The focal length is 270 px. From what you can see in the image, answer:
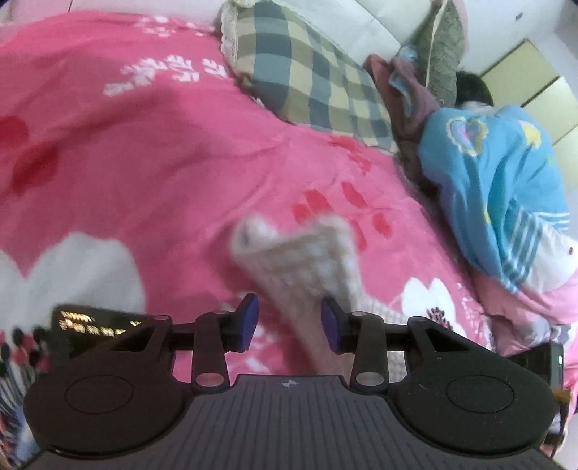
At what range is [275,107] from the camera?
1.105 feet

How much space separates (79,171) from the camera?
0.150 meters

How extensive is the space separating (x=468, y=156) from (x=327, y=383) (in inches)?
21.63

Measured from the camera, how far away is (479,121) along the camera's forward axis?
0.451m

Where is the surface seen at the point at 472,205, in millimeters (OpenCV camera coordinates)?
(363, -73, 459)

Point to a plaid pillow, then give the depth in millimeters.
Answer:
(307,80), 358 millimeters

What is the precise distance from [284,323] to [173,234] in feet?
0.361

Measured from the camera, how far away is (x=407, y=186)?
548 millimetres

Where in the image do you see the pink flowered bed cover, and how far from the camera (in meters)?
(145, 152), 0.195 meters

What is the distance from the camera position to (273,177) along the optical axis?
285 mm

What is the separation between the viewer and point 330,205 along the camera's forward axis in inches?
12.85

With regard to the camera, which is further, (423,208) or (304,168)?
(423,208)

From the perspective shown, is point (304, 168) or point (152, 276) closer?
point (152, 276)

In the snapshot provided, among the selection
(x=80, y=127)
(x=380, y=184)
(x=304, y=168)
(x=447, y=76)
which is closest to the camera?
(x=80, y=127)

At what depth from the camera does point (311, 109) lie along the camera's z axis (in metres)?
0.374

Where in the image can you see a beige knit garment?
(300, 260)

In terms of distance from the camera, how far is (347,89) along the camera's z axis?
0.466m

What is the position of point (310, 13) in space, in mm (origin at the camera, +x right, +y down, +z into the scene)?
(34, -451, 394)

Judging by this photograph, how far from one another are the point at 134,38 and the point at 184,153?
0.685ft

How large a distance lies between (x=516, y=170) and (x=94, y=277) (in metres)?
0.735
